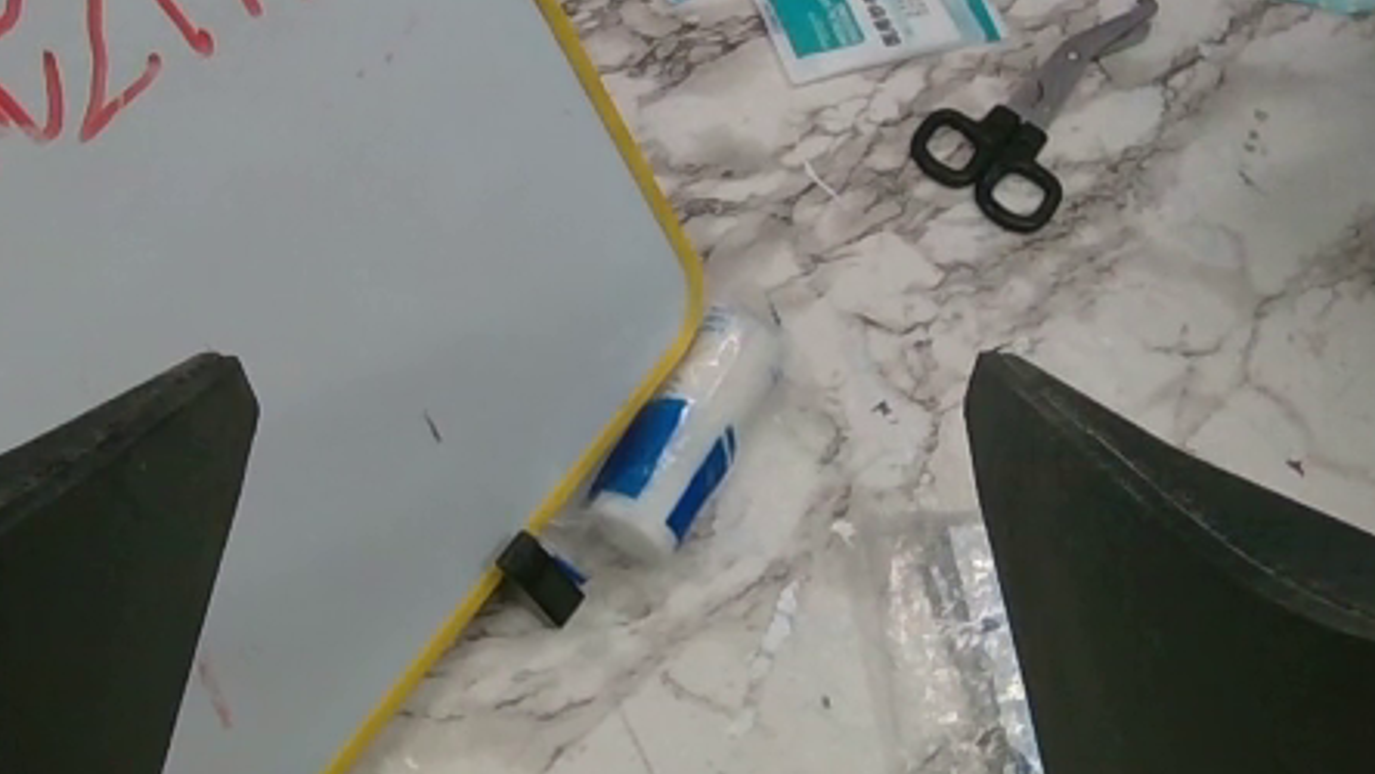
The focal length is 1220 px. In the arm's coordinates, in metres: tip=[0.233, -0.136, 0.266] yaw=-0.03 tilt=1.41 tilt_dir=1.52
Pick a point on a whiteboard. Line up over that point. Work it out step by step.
Whiteboard: pixel (113, 26)
Spot straight below the gripper: (552, 718)
Gap right in the image ≈ -0.103 m
Gap up in the image ≈ 0.110 m
Image right, in the arm's axes = (cos(yaw), sin(yaw)) = (cos(-0.03), sin(-0.03)) = (1.000, -0.030)
Image up, in the arm's axes = (-sin(yaw), cos(yaw)) = (0.030, 1.000)
Move = gap right × image right + gap up × image up = -0.103 × (1.000, -0.030) + 0.110 × (0.030, 1.000) = (-0.100, 0.113) m
Goal = tip + move = (0.233, -0.136) + (-0.100, 0.113) = (0.133, -0.023) m
Length of the move = √((-0.100)² + 0.113²) = 0.151 m
Lined up before moving (within 0.02 m)? 0.151 ≥ 0.02, so no
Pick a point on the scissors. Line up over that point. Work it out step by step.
Scissors: pixel (1008, 143)
Spot straight below the gripper: (552, 718)
Gap right in the image ≈ 0.172 m
Gap up in the image ≈ 0.216 m
Image right, in the arm's axes = (cos(yaw), sin(yaw)) = (cos(-0.03), sin(-0.03)) = (1.000, -0.030)
Image up, in the arm's axes = (-sin(yaw), cos(yaw)) = (0.030, 1.000)
Move = gap right × image right + gap up × image up = 0.172 × (1.000, -0.030) + 0.216 × (0.030, 1.000) = (0.178, 0.211) m
Goal = tip + move = (0.233, -0.136) + (0.178, 0.211) = (0.411, 0.075) m
Length of the move = √(0.178² + 0.211²) = 0.276 m
Lined up before moving (within 0.02 m)? 0.276 ≥ 0.02, so no
